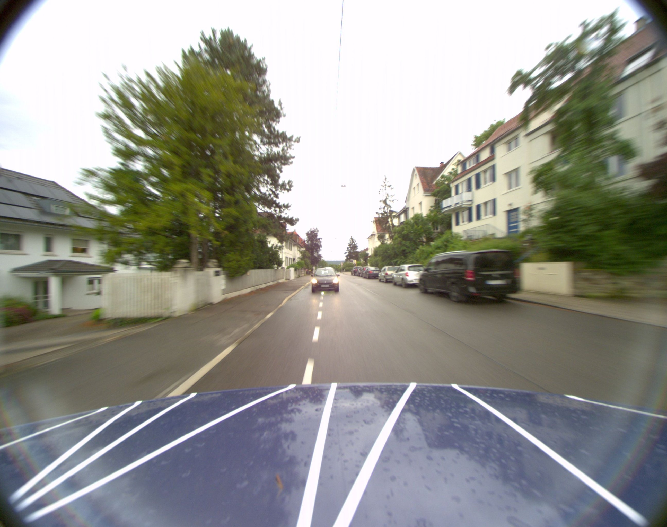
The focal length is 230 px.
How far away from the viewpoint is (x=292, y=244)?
48.7 m

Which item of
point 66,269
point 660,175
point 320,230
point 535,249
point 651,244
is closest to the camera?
point 660,175

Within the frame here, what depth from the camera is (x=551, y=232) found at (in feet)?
29.6

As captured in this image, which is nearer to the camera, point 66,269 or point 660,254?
point 660,254

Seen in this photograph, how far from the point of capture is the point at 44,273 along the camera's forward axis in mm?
14043

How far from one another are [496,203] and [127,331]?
24.8 m

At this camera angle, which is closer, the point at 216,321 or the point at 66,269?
the point at 216,321

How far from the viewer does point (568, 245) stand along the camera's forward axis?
336 inches

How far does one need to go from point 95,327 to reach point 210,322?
6.29m

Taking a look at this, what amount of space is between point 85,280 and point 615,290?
30573 mm

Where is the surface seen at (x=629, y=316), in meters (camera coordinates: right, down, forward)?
(7.25, 1.24, 5.76)

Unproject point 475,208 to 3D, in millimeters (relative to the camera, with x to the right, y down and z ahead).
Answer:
(13381, -5486, 22306)

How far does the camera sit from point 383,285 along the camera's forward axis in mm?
17740

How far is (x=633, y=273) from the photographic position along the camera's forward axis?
791 cm

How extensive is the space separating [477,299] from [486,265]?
1184 mm

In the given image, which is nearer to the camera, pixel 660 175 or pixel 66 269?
pixel 660 175

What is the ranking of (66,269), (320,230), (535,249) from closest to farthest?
(535,249) → (66,269) → (320,230)

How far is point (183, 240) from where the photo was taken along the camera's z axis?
1089 cm

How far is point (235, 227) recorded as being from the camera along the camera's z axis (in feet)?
32.5

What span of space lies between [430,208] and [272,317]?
3108 centimetres

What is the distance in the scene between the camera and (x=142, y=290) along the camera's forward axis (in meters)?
6.71

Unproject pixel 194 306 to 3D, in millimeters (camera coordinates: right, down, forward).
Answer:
(-4657, 1344, 7759)

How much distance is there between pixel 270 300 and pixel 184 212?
4846 millimetres
